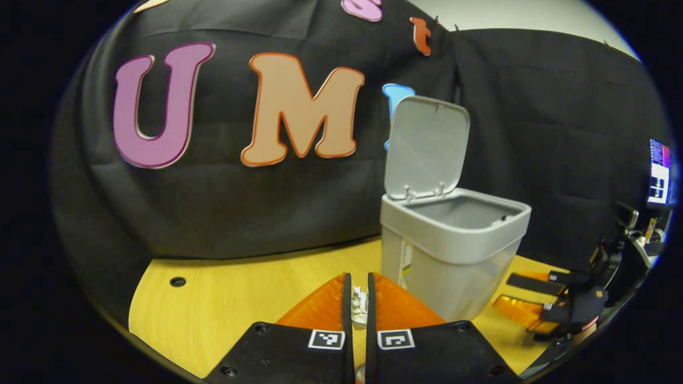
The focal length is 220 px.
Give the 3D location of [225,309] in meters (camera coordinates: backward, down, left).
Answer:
(-0.344, 0.292, 0.259)

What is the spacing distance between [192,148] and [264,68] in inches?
9.64

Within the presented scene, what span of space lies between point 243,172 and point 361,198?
338 mm

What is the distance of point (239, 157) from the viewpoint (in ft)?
1.374

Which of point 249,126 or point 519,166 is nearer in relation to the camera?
point 249,126

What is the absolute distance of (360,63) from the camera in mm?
501

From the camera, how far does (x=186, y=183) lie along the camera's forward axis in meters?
0.377

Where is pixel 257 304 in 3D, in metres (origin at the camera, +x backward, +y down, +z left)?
(-0.383, 0.283, 0.192)

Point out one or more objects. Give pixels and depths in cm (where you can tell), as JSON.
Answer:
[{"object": "crumpled paper", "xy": [357, 300]}, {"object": "open bin", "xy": [453, 230], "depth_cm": 19.4}]

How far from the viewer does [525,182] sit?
2.012 feet

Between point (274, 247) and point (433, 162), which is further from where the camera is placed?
point (274, 247)

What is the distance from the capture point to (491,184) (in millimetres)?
762

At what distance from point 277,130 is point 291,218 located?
25.3cm

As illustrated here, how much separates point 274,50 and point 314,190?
40.9cm

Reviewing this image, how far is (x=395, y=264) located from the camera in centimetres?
30.2

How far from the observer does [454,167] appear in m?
0.359

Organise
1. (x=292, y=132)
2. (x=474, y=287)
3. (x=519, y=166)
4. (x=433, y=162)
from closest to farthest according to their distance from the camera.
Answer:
1. (x=474, y=287)
2. (x=433, y=162)
3. (x=292, y=132)
4. (x=519, y=166)

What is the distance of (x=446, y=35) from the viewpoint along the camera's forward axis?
0.674 metres
